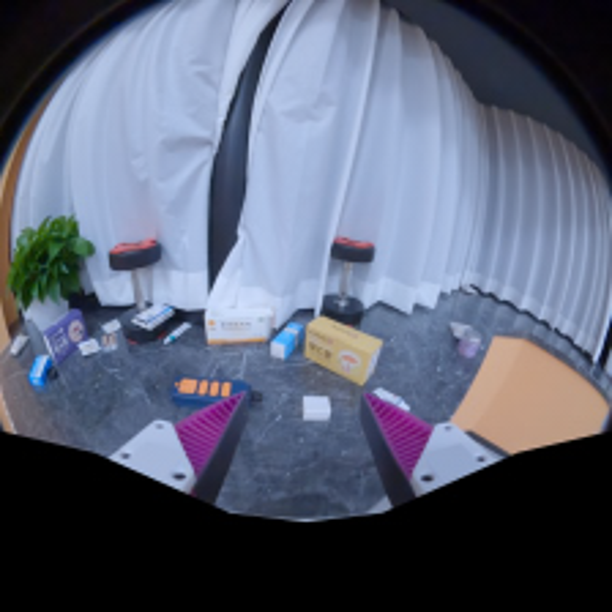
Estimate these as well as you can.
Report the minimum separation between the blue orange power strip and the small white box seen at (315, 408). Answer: About 3.6 inches
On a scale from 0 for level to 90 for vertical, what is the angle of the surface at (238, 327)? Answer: About 85 degrees
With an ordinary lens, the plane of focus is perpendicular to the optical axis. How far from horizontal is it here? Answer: About 66 degrees
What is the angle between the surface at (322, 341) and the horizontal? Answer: About 90 degrees
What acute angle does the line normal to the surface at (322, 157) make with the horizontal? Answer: About 9 degrees
